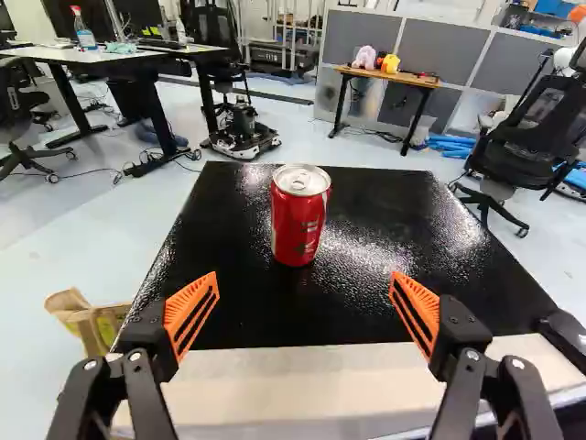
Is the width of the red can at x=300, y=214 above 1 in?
yes
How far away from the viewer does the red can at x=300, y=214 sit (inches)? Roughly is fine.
~8 in
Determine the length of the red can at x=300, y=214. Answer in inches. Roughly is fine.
~5 in
